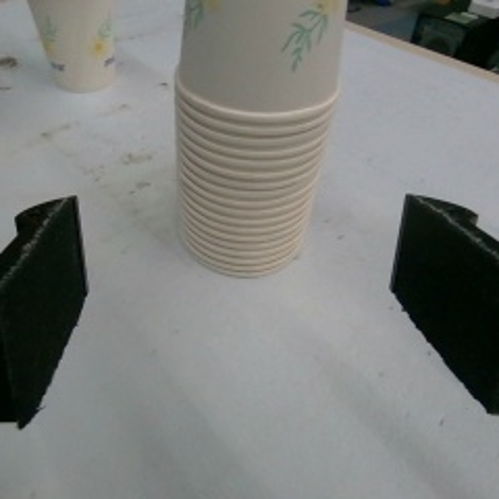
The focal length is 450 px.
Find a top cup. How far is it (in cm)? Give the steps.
Location: (260, 59)
Edges: (181, 56), (339, 56)
Size in pixels = 339 - 181 = 158 px
True size: about 6.1 cm
Depth = focal length * true size / size in pixels = 450 * 6.1 / 158 = 17.4 cm
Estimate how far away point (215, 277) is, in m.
0.238
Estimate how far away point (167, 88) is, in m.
0.390
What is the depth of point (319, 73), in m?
0.172
